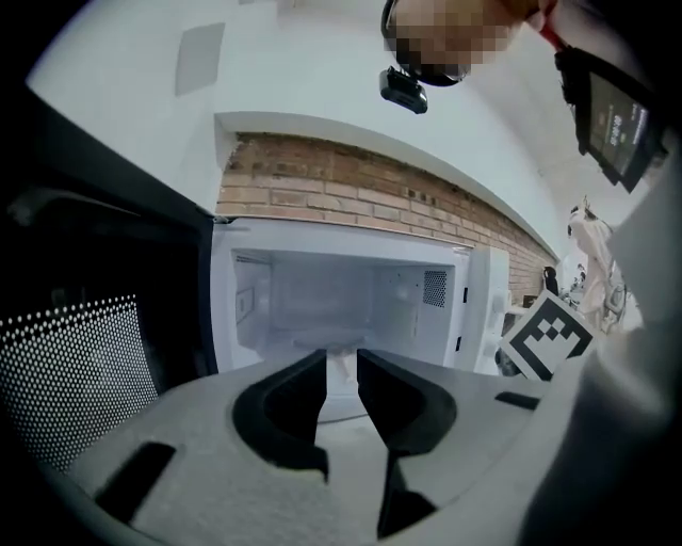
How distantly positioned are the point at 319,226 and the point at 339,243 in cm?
2.6

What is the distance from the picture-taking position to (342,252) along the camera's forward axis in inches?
6.32

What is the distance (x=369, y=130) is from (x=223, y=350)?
2.108ft

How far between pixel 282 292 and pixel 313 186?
37.8 cm

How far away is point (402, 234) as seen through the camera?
0.178 meters

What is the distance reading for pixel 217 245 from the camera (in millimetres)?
131

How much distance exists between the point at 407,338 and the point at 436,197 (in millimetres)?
705

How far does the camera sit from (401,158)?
54.1cm

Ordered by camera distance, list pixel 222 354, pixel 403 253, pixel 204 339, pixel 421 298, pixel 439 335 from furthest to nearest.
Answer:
pixel 421 298 → pixel 439 335 → pixel 403 253 → pixel 222 354 → pixel 204 339

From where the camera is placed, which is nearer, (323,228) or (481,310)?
(323,228)

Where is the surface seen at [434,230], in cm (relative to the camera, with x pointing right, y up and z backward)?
(42.4, 19.1, -66.5)

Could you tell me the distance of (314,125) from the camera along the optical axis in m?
0.400

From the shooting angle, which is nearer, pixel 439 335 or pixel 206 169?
pixel 439 335

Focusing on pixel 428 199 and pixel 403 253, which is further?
pixel 428 199

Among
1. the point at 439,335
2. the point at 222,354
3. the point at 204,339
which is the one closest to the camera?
the point at 204,339

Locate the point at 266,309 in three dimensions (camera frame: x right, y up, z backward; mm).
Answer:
(-188, -94, -377)

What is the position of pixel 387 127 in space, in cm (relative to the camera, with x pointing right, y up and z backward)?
(15.2, 48.5, -41.7)

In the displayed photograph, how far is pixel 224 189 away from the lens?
0.435 metres

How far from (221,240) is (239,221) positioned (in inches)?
1.01

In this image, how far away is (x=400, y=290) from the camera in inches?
13.21

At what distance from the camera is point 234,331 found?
0.142 meters

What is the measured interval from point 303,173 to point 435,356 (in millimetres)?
635

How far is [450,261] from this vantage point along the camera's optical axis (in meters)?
0.201
